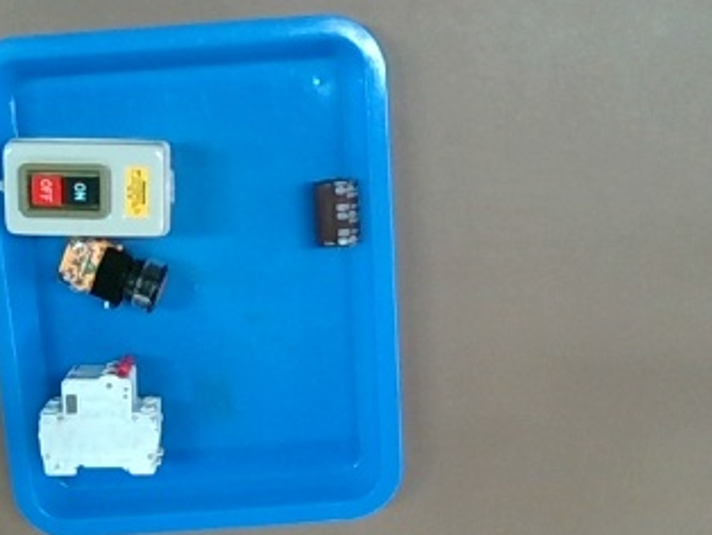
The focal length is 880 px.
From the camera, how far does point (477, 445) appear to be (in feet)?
2.09

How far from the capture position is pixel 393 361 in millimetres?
589

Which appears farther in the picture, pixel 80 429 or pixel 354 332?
pixel 354 332

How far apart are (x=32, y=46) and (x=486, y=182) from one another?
12.07 inches

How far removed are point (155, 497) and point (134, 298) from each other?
0.476 ft

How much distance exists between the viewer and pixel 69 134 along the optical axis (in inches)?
22.09

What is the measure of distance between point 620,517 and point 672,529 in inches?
1.61

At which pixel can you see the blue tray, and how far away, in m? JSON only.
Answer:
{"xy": [363, 395], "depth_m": 0.610}

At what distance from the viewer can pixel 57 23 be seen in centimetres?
55.0

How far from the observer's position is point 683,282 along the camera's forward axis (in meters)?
0.64

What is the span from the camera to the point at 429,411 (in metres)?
0.63

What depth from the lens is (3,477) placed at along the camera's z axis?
59.5 centimetres

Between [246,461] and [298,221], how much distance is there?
0.572 ft

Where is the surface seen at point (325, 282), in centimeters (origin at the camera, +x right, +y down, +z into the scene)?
(-2.2, 1.0, 60.1)

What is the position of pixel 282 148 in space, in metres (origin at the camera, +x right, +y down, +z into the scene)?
(-0.049, -0.078, 0.582)

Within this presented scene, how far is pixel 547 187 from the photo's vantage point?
61.1 centimetres

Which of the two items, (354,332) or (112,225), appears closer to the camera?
(112,225)

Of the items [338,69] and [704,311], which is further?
[704,311]
